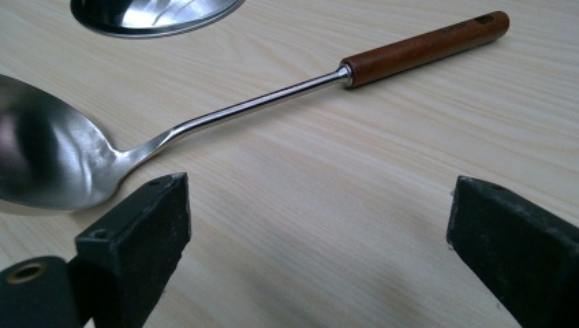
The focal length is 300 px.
| grip width for the brown handle located at (392,58) | 0.6 inches |
| depth at the brown handle located at (392,58) | 6.8 inches |
| the ladle located at (64,168) distance from lens | 5.6 inches |
